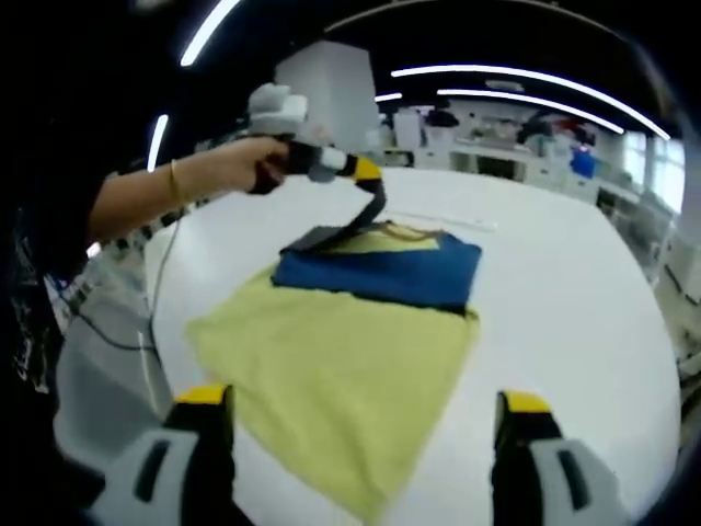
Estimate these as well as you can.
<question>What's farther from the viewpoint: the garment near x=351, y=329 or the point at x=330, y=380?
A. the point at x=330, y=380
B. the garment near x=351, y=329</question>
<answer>B</answer>
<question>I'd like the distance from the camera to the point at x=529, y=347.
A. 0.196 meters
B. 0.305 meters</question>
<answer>A</answer>
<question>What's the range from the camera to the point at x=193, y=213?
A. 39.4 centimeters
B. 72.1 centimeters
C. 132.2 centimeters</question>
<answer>C</answer>
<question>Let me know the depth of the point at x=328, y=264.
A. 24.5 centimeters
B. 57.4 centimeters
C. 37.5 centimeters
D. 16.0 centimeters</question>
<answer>C</answer>
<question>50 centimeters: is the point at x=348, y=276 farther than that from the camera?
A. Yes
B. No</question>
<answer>B</answer>
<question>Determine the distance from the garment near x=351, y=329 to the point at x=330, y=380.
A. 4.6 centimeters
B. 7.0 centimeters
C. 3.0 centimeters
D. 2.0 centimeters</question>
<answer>B</answer>
